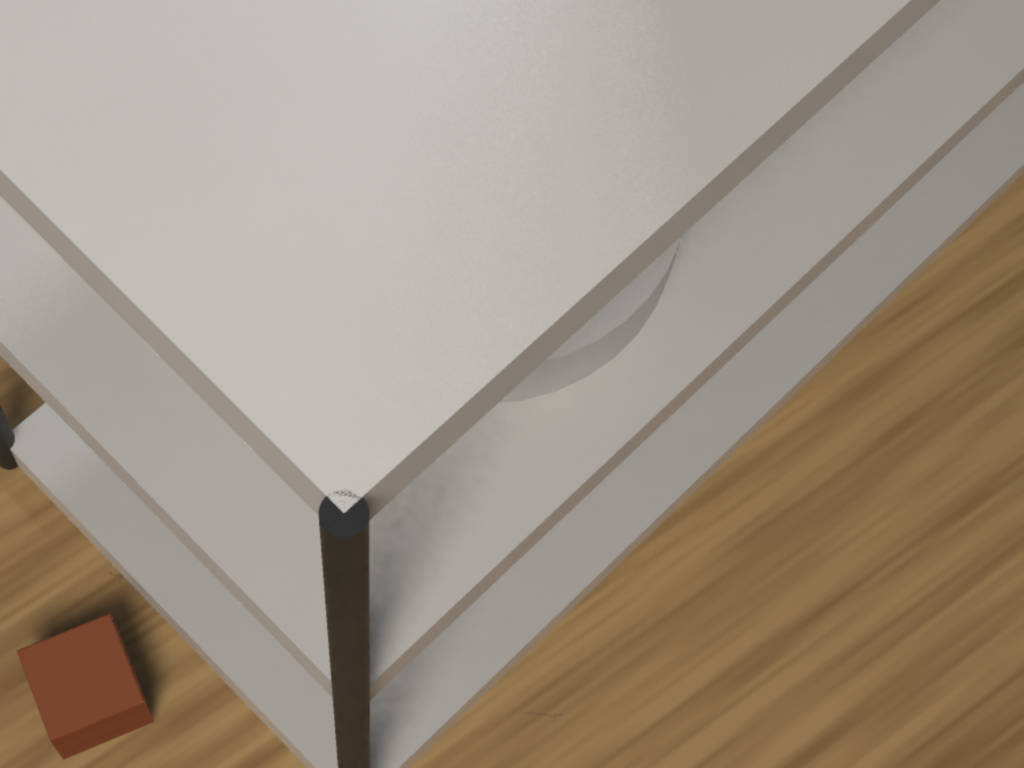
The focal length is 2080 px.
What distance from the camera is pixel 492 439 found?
52.0 centimetres

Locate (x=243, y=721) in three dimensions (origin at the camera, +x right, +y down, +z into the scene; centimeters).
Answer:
(-8.5, 10.6, 65.5)

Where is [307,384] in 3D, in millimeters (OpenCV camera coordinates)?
(-36, 0, 365)

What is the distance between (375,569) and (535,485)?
0.148 feet

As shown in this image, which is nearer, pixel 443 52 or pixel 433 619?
pixel 443 52

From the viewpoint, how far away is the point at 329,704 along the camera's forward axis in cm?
64.1

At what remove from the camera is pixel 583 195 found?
38.1 cm

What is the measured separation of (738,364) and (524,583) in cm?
10.5

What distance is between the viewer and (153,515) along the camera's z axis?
2.165ft

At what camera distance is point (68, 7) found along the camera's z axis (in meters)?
0.389

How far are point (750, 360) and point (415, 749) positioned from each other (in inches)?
6.73

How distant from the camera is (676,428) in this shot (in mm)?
682

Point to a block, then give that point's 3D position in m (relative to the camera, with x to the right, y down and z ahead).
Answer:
[85,686], at (-0.128, 0.091, 0.626)

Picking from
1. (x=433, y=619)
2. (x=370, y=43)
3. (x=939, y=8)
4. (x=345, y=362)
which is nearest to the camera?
(x=345, y=362)

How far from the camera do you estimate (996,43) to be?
57.1 cm

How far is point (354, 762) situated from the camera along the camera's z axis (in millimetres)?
539

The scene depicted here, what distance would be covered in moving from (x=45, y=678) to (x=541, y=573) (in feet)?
0.513

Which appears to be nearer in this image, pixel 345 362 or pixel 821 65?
pixel 345 362
